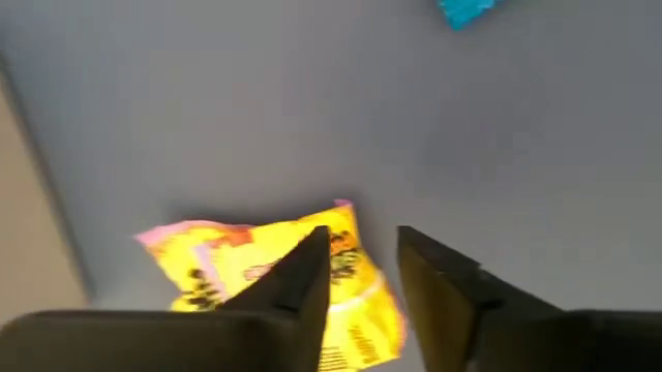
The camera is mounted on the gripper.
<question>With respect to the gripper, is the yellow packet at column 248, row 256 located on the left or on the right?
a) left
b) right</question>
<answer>a) left</answer>
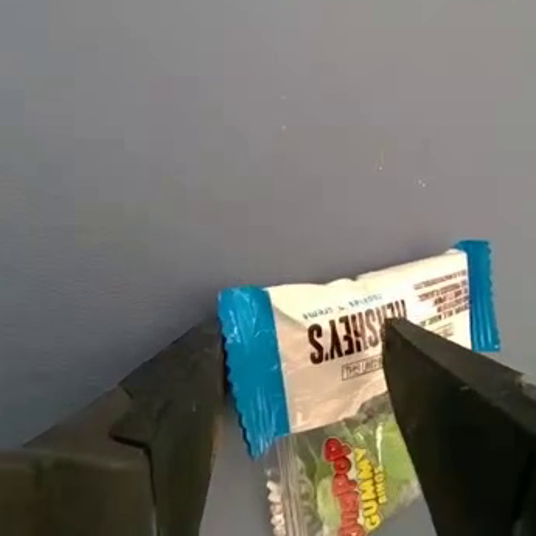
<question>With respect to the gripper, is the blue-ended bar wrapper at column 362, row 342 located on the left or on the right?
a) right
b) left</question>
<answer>a) right</answer>
